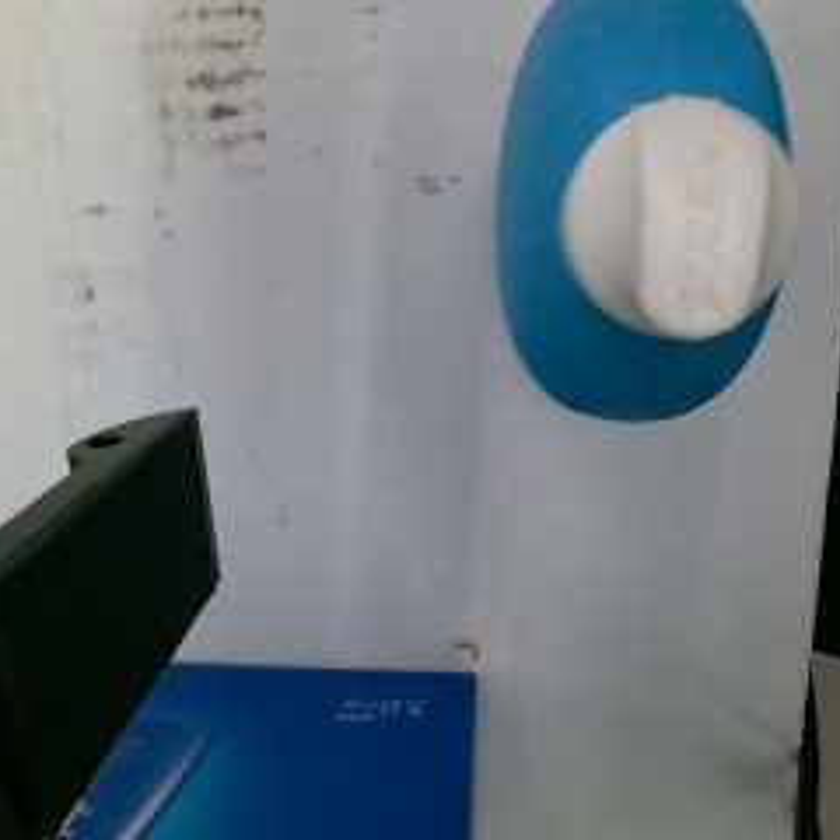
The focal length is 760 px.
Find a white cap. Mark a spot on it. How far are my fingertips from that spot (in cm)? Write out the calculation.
Where the fingertips would meet: pixel (573, 463), depth ≈ 11.2 cm
White cap: pixel (680, 194), depth ≈ 9.8 cm
Ahead = object depth - fingertip depth = 9.8 - 11.2 = -1.4 cm
Right of the fingertips ≈ 1.3 cm
Down from the fingertips ≈ -3.6 cm
Distance = sqrt(ahead^2 + right^2 + down^2) = sqrt((-1.4)^2 + 1.3^2 + (-3.6)^2) = 4.1 cm
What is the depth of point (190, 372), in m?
0.295
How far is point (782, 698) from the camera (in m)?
0.323
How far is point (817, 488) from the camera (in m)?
0.306
